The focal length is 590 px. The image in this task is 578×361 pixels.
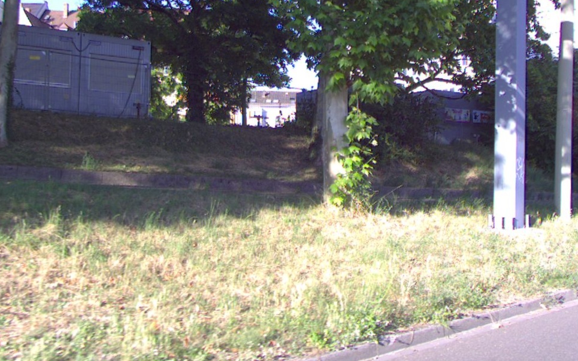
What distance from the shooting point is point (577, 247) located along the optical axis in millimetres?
9873

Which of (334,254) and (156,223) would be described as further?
(156,223)

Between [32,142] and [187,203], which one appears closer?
[187,203]

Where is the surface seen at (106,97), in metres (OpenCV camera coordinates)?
(-6.30, -2.77, 20.03)

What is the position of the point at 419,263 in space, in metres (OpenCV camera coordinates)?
(1.68, 1.03, 7.88)

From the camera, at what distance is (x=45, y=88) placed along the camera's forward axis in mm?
19054

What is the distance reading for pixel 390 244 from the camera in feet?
27.8

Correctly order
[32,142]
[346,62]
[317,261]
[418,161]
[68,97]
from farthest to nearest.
[418,161] > [68,97] > [32,142] > [346,62] > [317,261]

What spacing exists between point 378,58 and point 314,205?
2.90 meters

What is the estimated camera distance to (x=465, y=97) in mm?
30987

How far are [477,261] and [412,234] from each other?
7.81 ft

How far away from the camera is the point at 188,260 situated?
742cm

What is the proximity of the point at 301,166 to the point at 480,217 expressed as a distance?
813 centimetres

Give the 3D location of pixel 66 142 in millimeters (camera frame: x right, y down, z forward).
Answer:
(-6295, -1044, 16376)

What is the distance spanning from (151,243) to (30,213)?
187 cm

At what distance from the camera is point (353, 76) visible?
415 inches

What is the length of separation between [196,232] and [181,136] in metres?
10.9

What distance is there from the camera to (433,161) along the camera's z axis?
2455 cm

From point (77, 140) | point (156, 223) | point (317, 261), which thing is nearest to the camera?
point (317, 261)

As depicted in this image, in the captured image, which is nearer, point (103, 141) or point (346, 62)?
point (346, 62)

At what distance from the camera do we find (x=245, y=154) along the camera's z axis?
1964cm

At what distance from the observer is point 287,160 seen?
66.0 feet

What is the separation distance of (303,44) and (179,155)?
8.78m
